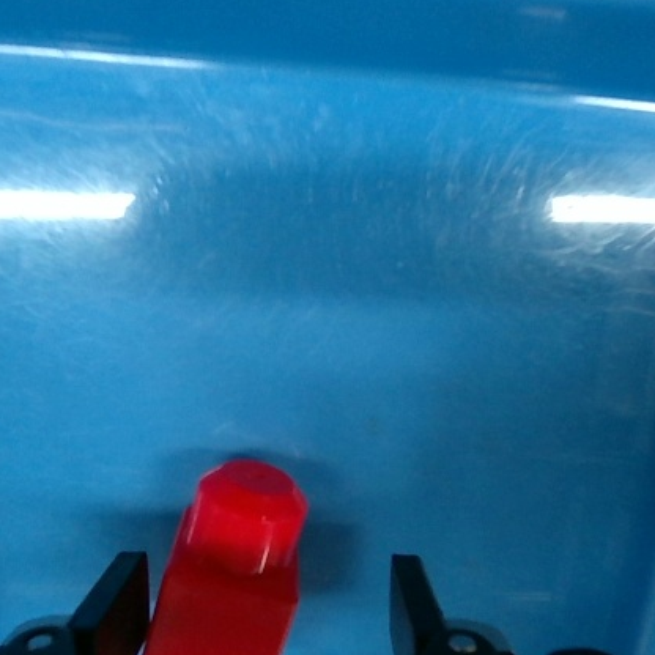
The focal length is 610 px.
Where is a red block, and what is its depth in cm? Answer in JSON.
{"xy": [225, 603], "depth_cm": 13.1}
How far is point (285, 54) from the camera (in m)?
0.13
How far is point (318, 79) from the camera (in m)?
0.14
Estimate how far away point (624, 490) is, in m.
0.17
